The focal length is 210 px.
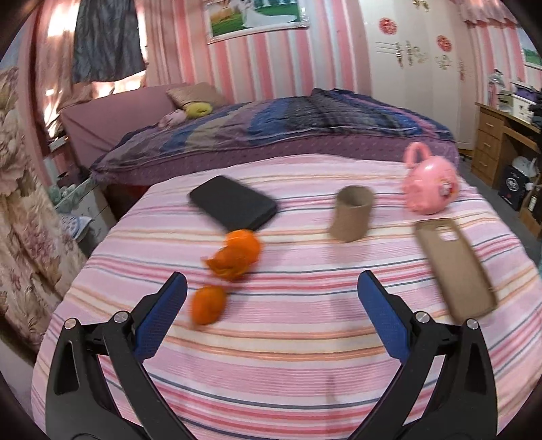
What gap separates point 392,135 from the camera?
68.7 centimetres

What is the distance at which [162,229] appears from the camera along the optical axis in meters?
0.290

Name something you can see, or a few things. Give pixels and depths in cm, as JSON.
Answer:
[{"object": "black phone-like slab", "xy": [233, 202], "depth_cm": 30.2}, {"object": "pink striped bedcover", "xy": [288, 355], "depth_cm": 13.4}]

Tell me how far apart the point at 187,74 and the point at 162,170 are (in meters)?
2.317

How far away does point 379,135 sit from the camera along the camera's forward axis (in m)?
0.698

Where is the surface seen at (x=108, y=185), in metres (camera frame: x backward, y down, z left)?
(-1.015, -0.187, 1.019)

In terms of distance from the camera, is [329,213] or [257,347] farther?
[329,213]

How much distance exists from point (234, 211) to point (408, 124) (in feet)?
2.825

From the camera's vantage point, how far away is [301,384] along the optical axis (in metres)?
0.113

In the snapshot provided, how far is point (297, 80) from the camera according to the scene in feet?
7.302

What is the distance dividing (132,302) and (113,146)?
1.615 m

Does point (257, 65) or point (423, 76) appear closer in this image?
point (423, 76)

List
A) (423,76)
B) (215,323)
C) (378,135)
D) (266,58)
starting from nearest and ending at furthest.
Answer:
1. (215,323)
2. (378,135)
3. (423,76)
4. (266,58)

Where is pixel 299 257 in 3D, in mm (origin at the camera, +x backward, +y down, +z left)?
(-221, 45, -30)

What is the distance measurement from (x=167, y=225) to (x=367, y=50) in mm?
2331

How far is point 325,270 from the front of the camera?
7.90 inches

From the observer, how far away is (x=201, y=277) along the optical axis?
8.34 inches

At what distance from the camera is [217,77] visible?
2.293 m
